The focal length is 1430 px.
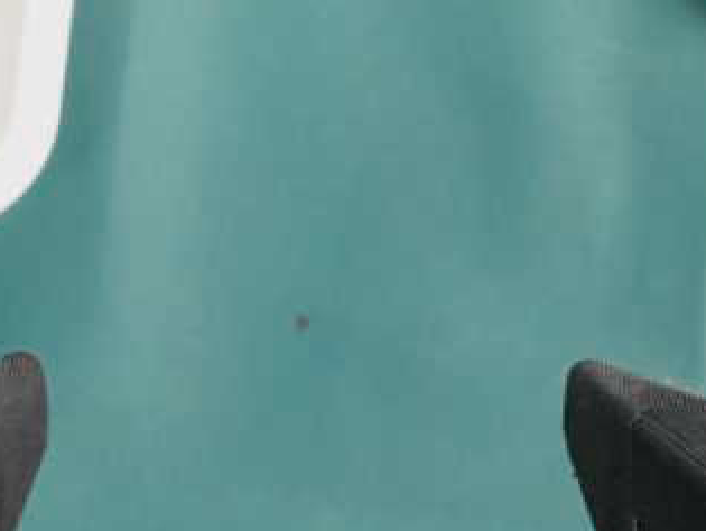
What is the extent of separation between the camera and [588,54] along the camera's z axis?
15.34 inches

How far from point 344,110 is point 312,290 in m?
0.049

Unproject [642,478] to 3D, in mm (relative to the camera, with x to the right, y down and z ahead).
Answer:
(28, 21, 139)

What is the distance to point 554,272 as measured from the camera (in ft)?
1.242

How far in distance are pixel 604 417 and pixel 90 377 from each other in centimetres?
23.4

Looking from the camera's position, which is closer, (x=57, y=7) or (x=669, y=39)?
(x=57, y=7)

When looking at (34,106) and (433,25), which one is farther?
(433,25)

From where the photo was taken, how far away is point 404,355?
1.219ft

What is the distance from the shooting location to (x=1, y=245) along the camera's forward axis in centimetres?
36.7

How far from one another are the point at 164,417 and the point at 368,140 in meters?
0.091

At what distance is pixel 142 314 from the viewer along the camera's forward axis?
1.206 feet

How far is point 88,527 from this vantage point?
1.171 ft

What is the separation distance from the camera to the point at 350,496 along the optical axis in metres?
0.364

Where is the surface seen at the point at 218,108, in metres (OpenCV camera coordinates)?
(-0.036, -0.042, 0.379)

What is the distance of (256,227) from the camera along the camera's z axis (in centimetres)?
37.4

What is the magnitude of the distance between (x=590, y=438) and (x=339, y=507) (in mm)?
215

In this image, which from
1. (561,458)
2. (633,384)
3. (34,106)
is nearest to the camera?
(633,384)

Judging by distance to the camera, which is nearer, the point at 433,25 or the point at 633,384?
the point at 633,384

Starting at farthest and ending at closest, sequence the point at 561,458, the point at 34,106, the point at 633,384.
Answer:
the point at 561,458 → the point at 34,106 → the point at 633,384

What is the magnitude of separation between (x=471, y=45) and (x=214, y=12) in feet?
0.228

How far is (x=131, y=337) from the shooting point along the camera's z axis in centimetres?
36.6

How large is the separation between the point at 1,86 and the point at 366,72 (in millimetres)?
96

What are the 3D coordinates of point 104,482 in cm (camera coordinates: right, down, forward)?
(-6.3, 5.5, 35.9)
